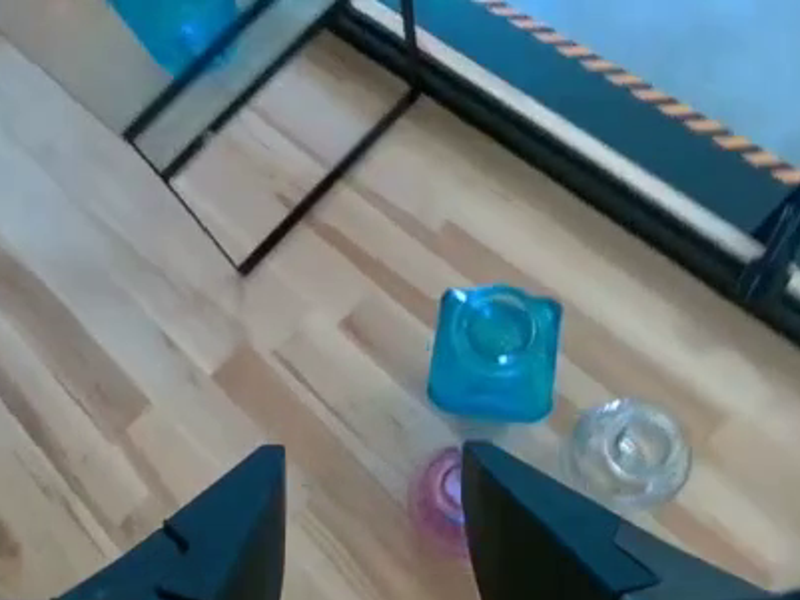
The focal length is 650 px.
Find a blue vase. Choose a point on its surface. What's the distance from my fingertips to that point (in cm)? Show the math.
Where the fingertips would meet: pixel (376, 469), depth ≈ 10.9 cm
Blue vase: pixel (493, 357), depth ≈ 33.9 cm
Forward = object depth − fingertip depth = 33.9 − 10.9 = 23.0 cm
Right of the fingertips ≈ 8.4 cm
Down from the fingertips ≈ -1.9 cm
Total distance = √(forward² + right² + down²) = √(23.0² + 8.4² + (-1.9)²) = 24.6 cm
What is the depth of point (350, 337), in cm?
47.1
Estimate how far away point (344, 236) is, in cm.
49.4
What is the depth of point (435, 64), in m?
0.497
